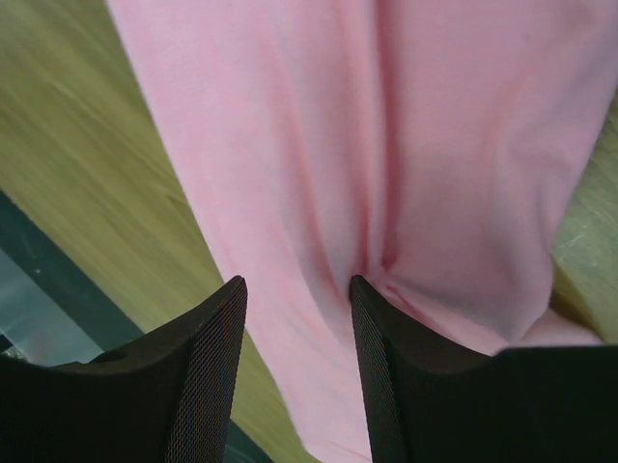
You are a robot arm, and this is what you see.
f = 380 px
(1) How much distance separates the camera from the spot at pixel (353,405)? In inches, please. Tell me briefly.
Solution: It's roughly 8.7 in from the lens.
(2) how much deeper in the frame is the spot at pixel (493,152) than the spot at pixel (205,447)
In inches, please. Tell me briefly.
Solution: Roughly 0.8 in farther from the camera.
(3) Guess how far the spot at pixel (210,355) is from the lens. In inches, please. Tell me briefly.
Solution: That's 3.8 in.
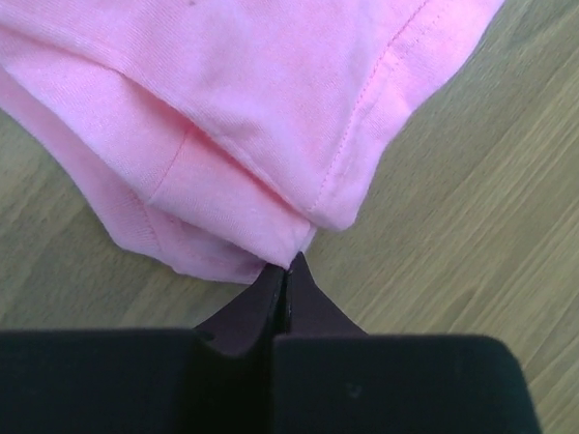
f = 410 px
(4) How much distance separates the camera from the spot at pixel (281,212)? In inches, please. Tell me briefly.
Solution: It's roughly 5.0 in from the lens.
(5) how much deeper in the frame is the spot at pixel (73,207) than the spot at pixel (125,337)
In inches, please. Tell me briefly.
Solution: Roughly 3.9 in farther from the camera.
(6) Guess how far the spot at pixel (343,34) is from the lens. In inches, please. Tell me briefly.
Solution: That's 4.7 in.
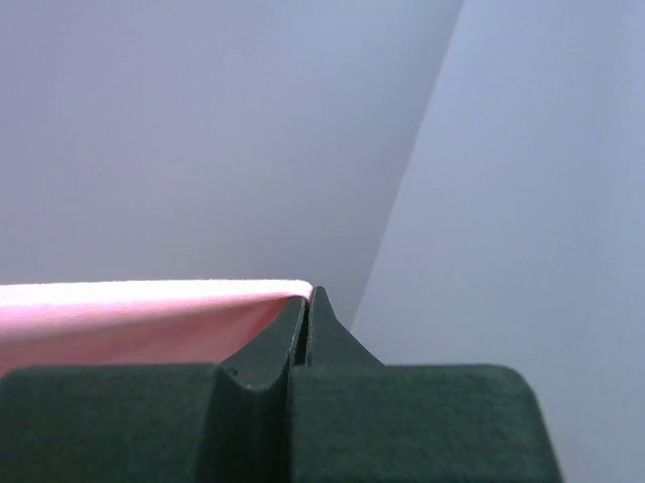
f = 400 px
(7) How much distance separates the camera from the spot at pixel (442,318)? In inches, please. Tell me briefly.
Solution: It's roughly 18.3 in from the lens.
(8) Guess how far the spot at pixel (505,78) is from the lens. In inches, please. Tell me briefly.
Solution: That's 17.0 in.
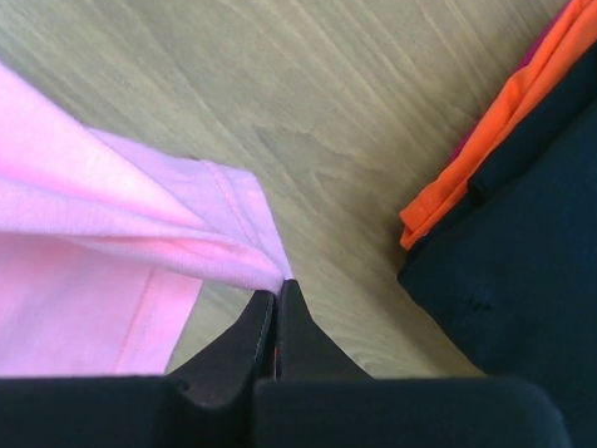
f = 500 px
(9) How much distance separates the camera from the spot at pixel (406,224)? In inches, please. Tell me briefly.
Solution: It's roughly 9.7 in from the lens.
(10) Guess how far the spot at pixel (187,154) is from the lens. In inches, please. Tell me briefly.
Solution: That's 8.7 in.
